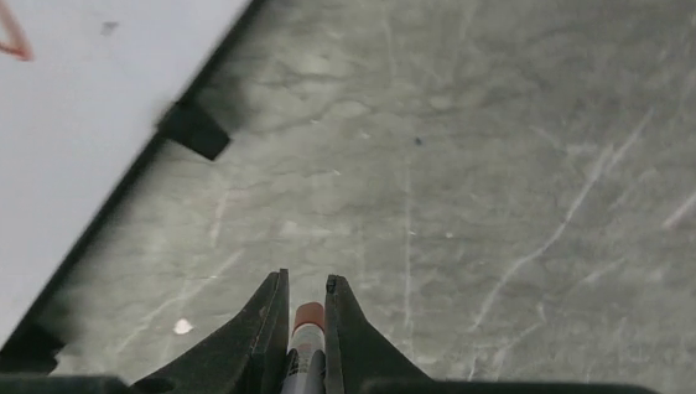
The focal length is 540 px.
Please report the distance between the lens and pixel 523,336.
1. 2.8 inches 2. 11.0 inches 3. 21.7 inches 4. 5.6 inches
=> 2
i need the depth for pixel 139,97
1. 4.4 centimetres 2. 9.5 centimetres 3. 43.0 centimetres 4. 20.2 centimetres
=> 4
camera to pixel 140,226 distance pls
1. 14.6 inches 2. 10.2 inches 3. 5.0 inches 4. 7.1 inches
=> 2
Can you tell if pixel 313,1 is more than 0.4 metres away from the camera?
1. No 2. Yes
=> 1
